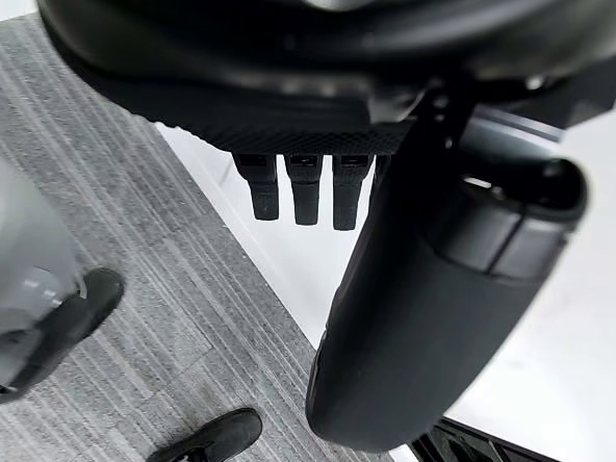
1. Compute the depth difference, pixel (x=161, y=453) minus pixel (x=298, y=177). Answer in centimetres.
Approx. 36.5 cm.
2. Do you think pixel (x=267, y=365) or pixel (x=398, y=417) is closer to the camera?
Pixel (x=398, y=417).
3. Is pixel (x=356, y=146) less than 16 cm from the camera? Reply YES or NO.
YES.
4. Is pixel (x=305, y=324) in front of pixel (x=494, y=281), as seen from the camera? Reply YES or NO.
NO.
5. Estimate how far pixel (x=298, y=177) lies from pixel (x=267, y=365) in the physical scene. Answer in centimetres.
Approx. 53.8 cm.
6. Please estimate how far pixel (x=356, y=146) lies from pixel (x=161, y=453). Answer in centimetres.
Approx. 63.3 cm.
